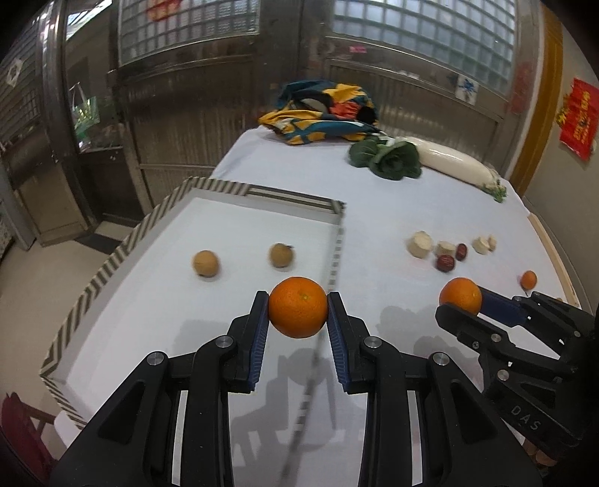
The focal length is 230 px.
| grip width for the round orange mandarin (cm) | 3 |
| real distance the white-covered counter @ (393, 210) to the round orange mandarin @ (298, 307) (cm) | 29 |
| less depth (the round orange mandarin vs the white-covered counter) | round orange mandarin |
